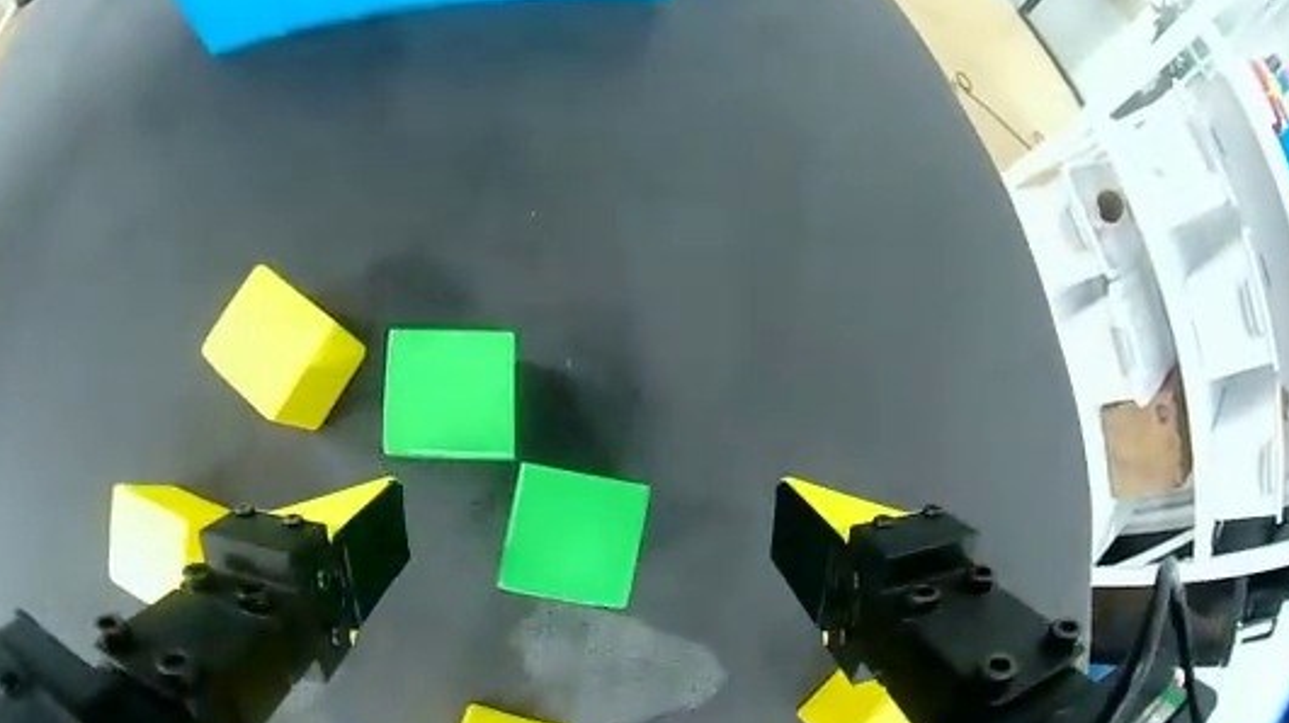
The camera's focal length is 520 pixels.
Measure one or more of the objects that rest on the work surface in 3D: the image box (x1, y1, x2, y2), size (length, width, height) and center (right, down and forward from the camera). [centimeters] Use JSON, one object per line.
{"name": "yellow cube", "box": [201, 264, 364, 429], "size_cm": [3.5, 3.0, 2.9], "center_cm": [-9.3, 0.1, 11.3]}

